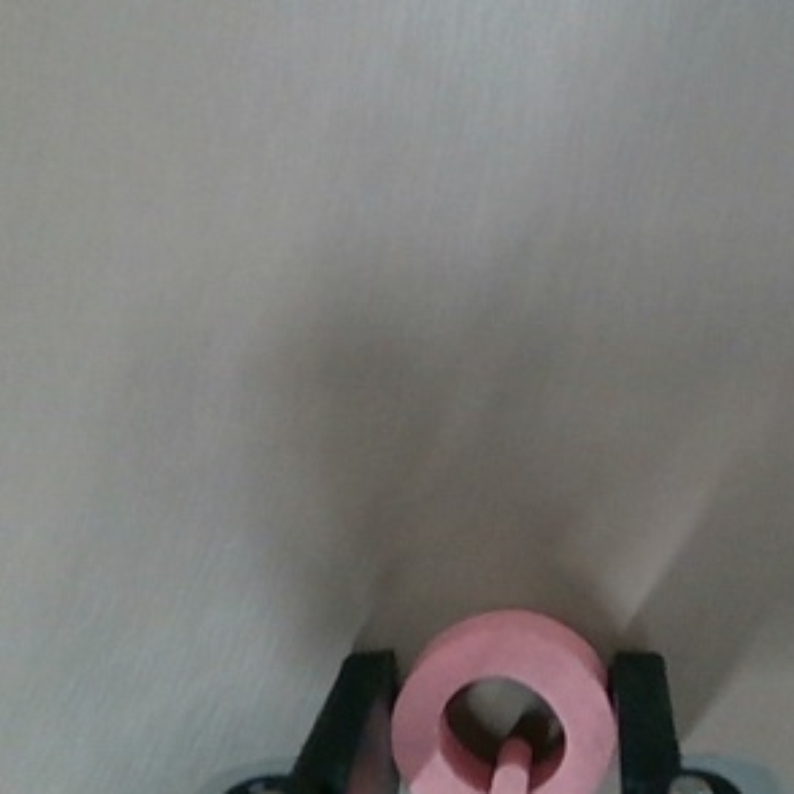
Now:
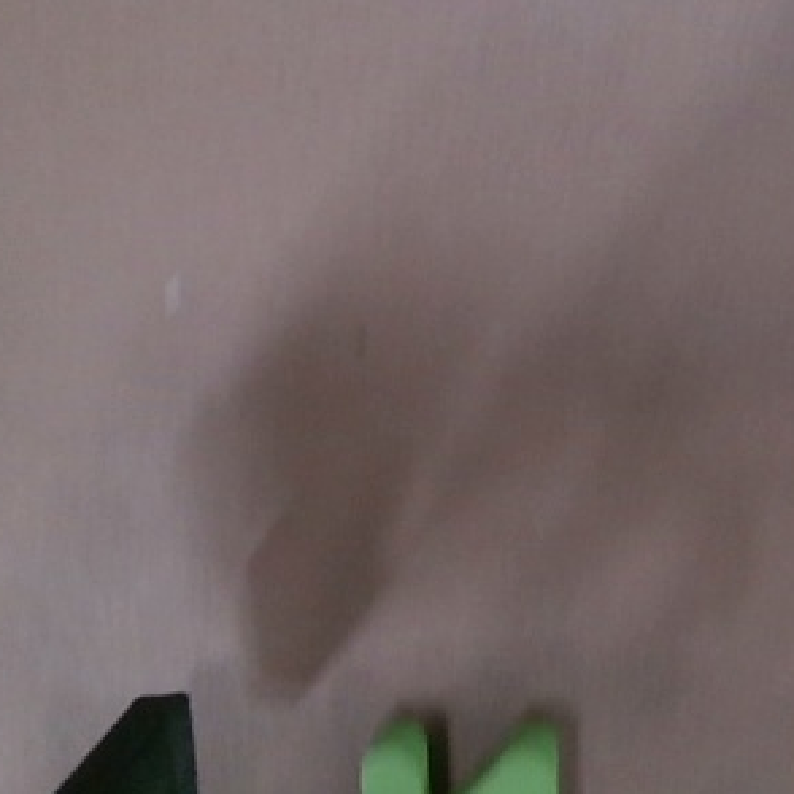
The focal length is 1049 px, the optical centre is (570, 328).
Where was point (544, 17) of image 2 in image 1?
[219, 655]
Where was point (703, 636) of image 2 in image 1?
out of view
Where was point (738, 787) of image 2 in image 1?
out of view
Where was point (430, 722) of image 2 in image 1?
out of view
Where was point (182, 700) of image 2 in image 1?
on the gripper
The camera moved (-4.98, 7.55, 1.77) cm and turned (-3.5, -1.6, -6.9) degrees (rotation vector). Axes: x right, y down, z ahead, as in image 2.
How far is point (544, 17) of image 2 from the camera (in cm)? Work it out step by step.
Match in image 1: (219, 655)
Lens distortion: small
Without the rotation = (219, 655) rotated by (3.5, 1.6, 6.9) degrees = (225, 542)
Disparity in y = 542 - 17 = 525 px
Pixels from centre = 542 - 328 = 214 px
Depth = (focal length * move down - pixels from centre * move ahead) / disparity = (1049 * 7.55 - 214 * 1.77) / 525 = (7919.95 - 378.78) / 525 = 7541.17 / 525 = 14.4 cm
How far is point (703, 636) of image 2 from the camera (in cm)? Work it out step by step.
Match in image 1: out of view, so can't triangulate
Depth ≈ 15.9 cm
